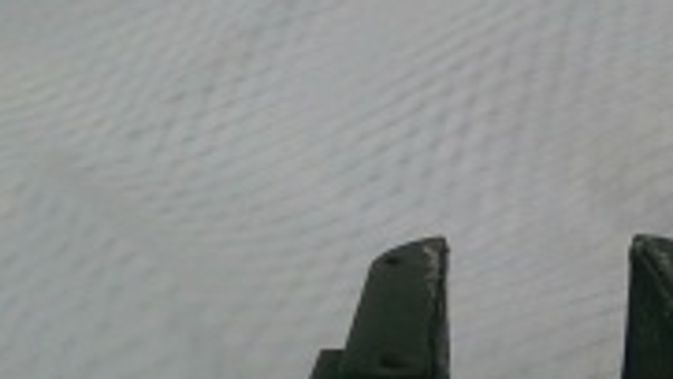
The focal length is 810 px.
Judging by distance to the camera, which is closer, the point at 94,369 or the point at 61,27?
the point at 94,369

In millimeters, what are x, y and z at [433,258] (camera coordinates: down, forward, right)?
(8, 98, 12)

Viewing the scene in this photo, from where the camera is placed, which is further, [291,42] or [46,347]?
[291,42]

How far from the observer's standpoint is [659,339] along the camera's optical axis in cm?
8.3

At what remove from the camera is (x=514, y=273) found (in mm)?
163

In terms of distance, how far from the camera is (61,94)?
0.24m

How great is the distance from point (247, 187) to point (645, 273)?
123 millimetres

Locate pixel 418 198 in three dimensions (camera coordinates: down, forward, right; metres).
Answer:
(0.002, 0.182, 0.019)

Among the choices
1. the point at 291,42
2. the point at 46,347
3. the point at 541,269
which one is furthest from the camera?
the point at 291,42

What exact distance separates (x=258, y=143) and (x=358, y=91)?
1.08 inches

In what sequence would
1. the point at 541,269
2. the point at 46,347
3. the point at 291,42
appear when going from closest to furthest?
the point at 541,269 < the point at 46,347 < the point at 291,42

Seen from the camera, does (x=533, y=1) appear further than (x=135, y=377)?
Yes

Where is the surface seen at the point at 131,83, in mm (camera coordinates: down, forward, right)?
(-27, 231, -52)

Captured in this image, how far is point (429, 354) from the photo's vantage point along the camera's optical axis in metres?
0.08

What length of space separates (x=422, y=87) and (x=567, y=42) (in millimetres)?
37

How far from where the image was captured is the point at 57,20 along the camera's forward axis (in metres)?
0.26

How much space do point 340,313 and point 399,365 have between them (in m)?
0.09

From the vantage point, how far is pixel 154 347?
0.18 metres

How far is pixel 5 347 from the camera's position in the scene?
0.631 ft

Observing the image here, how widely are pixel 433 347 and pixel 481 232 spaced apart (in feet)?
0.31

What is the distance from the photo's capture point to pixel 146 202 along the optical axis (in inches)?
8.05

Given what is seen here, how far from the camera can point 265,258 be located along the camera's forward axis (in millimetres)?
184

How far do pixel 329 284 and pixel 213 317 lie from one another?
0.085ft
